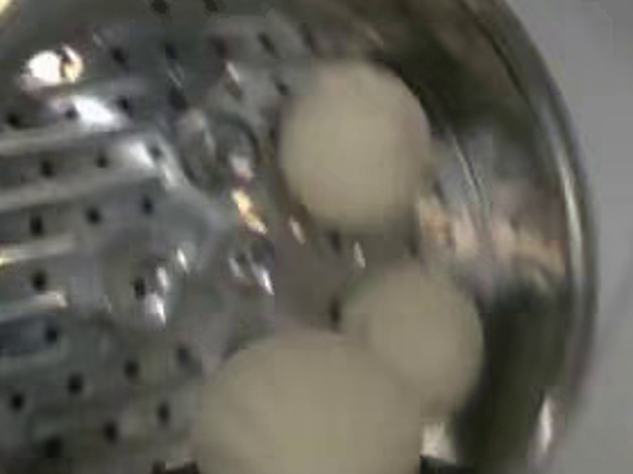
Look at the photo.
[request] What's the depth to the tray @ (x=71, y=241)?
[reply] 316mm
[request] Please report the distance between the lens and the surface at (x=30, y=225).
[reply] 311mm
[request] depth of the surface at (x=602, y=164)
[reply] 665mm
[request] How far into the scene is the surface at (x=588, y=343), counting from the camera?
[reply] 352mm
[request] What is the direct line distance between the tray @ (x=71, y=241) and the surface at (x=30, y=225)?
[reply] 18mm
[request] What's the distance from my viewpoint to the surface at (x=80, y=189)?
[reply] 322mm
[request] Straight-line distance, the surface at (x=80, y=189) to the surface at (x=602, y=164)?
[reply] 490mm
